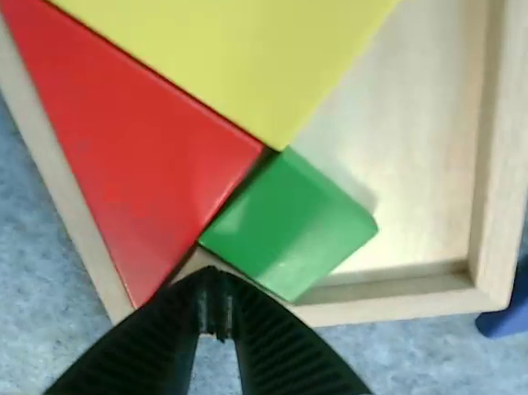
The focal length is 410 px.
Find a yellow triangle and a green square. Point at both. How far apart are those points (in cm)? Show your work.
Yellow triangle: at (243, 37), depth ~ 8.6 cm
Green square: at (293, 226), depth ~ 10.8 cm
Difference in the image plane ~ 4.3 cm
Depth difference = 10.8 - 8.6 = 2.2 cm
Total distance = sqrt(difference in the image plane**2 + depth difference**2) = sqrt(4.3**2 + 2.2**2) = 4.8 cm
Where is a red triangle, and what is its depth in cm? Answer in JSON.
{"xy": [123, 166], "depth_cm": 10.3}
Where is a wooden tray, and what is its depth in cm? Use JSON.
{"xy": [482, 166], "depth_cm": 10.0}
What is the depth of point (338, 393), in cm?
8.0
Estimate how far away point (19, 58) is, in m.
0.092
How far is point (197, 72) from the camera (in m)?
0.090
